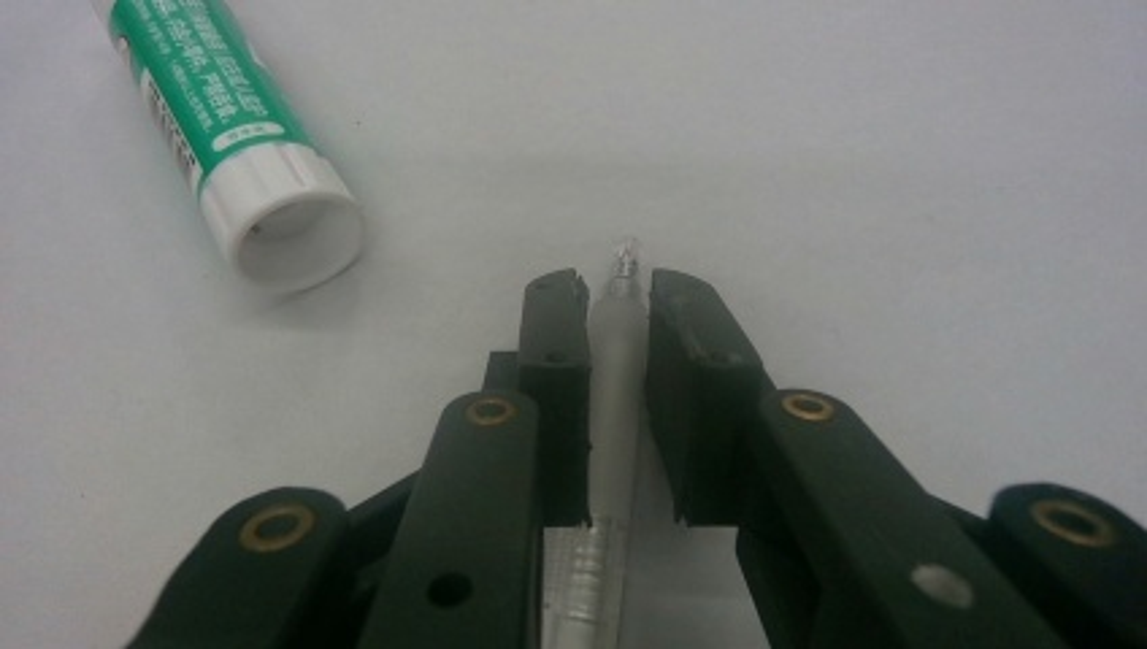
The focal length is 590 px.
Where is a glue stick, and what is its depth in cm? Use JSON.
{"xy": [279, 209], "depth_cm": 10.1}
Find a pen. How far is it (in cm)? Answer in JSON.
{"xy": [582, 547], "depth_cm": 8.6}
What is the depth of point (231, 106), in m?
0.11
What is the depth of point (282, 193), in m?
0.10
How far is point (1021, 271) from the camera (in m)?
0.12
